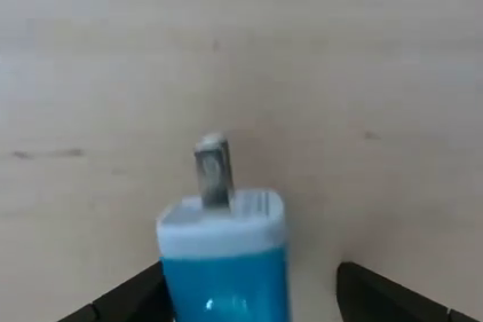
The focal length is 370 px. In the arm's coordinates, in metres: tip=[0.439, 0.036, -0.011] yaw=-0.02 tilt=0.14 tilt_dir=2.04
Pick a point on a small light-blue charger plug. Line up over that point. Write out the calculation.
Small light-blue charger plug: at (224, 287)
Going straight down, the gripper lands at: (256, 274)
Gap right in the image ≈ -0.008 m
Gap up in the image ≈ 0.009 m, after correcting for the viewing angle (in raw pixels, the point is below the landing spot)
Image right, in the arm's axes = (cos(yaw), sin(yaw)) = (cos(-0.02), sin(-0.02)) = (1.000, -0.020)
Image up, in the arm's axes = (-sin(yaw), cos(yaw)) = (0.020, 1.000)
Move = gap right × image right + gap up × image up = -0.008 × (1.000, -0.020) + 0.009 × (0.020, 1.000) = (-0.008, 0.009) m
Goal = tip + move = (0.439, 0.036) + (-0.008, 0.009) = (0.431, 0.045) m
Distance to move = √((-0.008)² + 0.009²) = 0.012 m
Lined up to begin with (within 0.02 m)? 0.012 < 0.02, so yes
